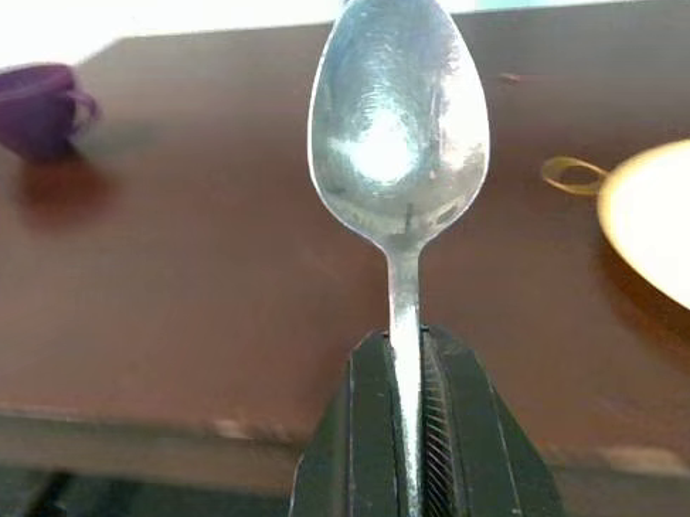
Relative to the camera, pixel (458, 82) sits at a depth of 132 mm.
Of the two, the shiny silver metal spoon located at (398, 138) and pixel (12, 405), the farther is pixel (12, 405).
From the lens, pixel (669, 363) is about 232 mm away.
